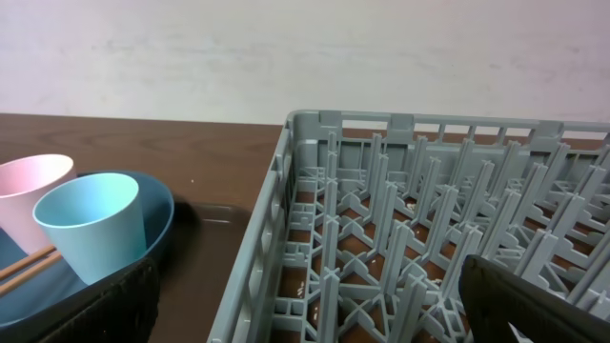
Input: Starting from the middle of the photo, should the arm slide left or right to touch the brown tray at (195, 266)?
Output: left
Input: Would the light blue cup survive a crop that discards everything to the left of the gripper?
Output: no
